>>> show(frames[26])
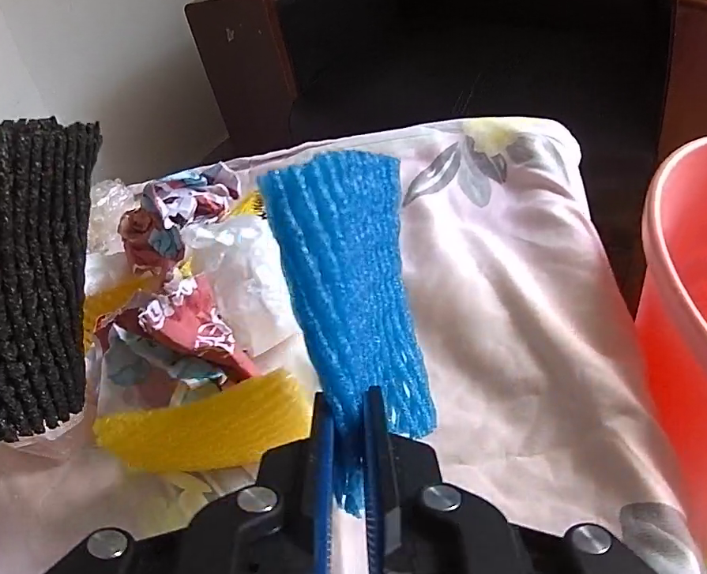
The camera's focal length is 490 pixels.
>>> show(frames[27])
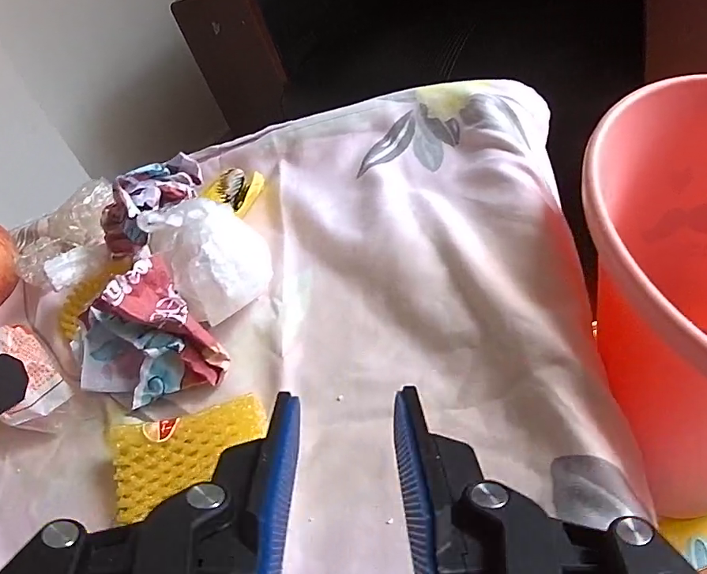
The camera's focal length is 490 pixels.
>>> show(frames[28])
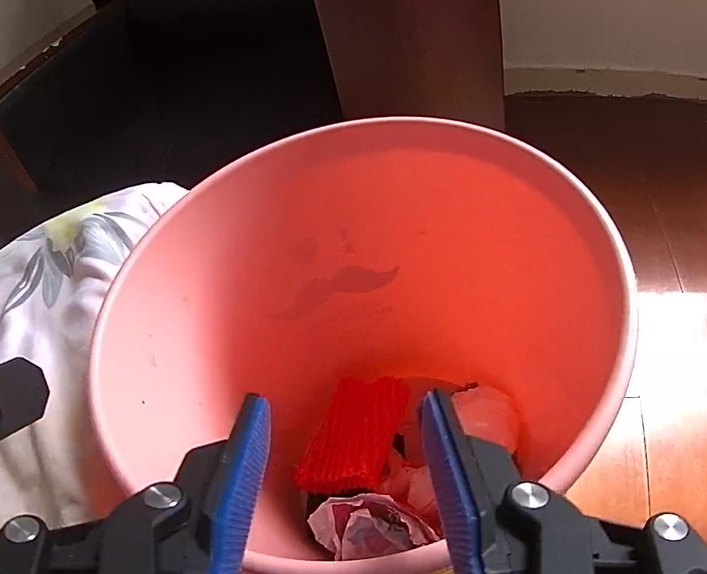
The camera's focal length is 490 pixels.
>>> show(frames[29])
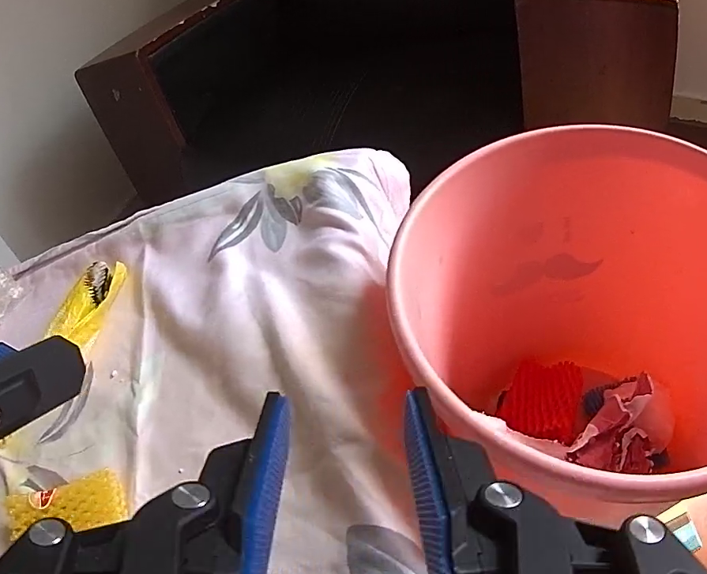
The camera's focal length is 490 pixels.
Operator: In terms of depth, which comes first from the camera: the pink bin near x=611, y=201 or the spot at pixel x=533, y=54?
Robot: The pink bin near x=611, y=201.
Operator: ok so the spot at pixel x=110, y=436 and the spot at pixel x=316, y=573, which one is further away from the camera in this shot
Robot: The spot at pixel x=110, y=436.
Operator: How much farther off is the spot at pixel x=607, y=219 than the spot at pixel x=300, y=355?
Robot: 6.3 cm.
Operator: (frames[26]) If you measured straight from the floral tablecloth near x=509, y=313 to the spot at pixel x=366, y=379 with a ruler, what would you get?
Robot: 12.1 cm.
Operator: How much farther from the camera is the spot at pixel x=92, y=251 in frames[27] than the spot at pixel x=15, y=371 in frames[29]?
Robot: 18.1 cm.
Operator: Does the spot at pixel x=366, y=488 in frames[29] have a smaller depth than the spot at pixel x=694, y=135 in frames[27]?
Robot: Yes.
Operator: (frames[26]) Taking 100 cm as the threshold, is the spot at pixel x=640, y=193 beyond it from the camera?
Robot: No.
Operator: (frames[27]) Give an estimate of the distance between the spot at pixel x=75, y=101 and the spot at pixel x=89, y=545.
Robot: 112.8 cm.
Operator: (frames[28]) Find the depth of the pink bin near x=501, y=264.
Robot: 26.4 cm.
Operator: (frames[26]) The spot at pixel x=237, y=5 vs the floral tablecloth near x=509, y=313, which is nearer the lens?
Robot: The floral tablecloth near x=509, y=313.
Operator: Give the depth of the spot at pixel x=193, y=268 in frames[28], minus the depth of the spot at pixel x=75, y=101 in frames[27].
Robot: -65.7 cm.
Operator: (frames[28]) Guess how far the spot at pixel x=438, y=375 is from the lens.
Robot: 38.1 cm.
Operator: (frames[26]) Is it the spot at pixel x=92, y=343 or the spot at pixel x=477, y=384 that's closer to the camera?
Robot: The spot at pixel x=477, y=384.
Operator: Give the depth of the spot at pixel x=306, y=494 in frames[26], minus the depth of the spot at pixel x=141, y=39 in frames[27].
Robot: -91.1 cm.
